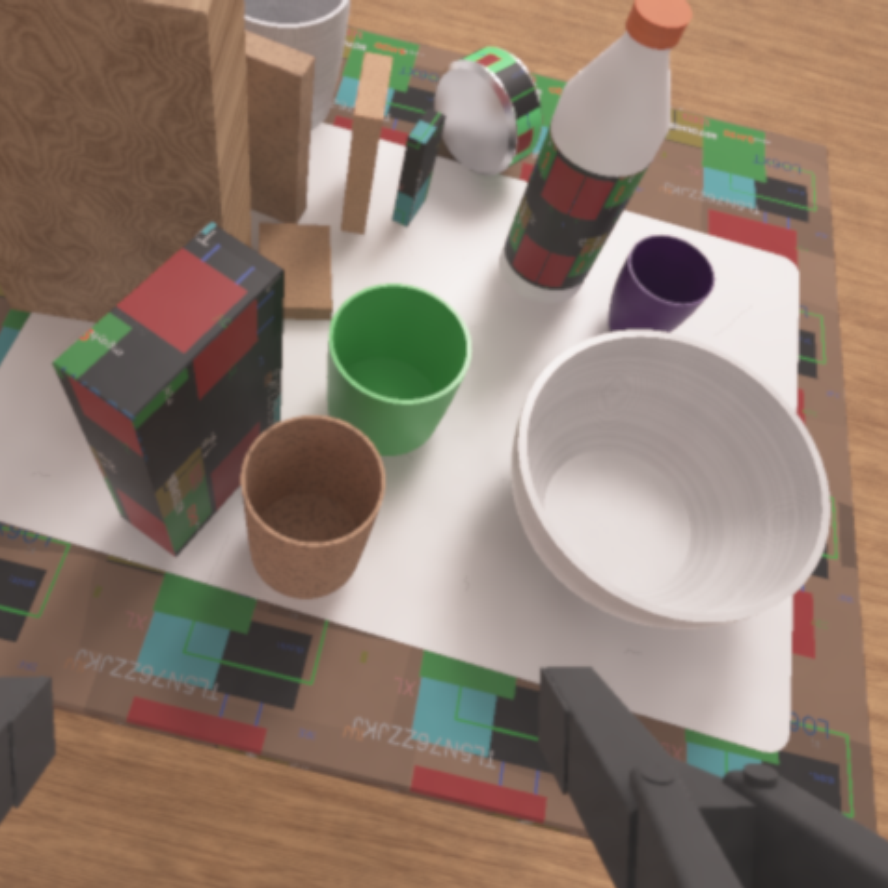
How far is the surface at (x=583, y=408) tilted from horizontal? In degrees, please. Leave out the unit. 59
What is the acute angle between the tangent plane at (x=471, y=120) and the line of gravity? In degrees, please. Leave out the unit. 0
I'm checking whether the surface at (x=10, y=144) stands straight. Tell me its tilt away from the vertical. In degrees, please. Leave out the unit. 0
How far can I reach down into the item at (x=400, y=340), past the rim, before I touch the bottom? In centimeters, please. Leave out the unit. 7
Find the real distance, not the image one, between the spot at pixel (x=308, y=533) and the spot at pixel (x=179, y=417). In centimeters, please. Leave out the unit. 15
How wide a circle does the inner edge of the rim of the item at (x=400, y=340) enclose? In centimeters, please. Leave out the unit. 8
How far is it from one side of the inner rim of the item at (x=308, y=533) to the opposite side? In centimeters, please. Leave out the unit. 7
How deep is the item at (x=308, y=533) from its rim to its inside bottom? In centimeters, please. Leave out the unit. 9
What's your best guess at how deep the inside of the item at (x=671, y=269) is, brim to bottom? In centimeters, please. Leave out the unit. 6
